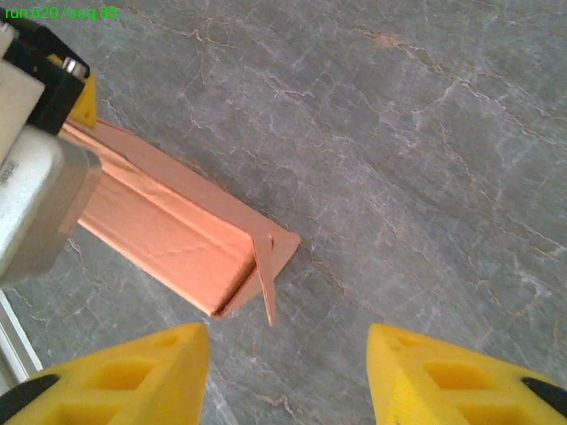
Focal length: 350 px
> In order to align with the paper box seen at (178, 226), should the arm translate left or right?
left
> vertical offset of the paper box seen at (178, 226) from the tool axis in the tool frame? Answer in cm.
0.2 up
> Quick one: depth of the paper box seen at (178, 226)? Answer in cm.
14.6
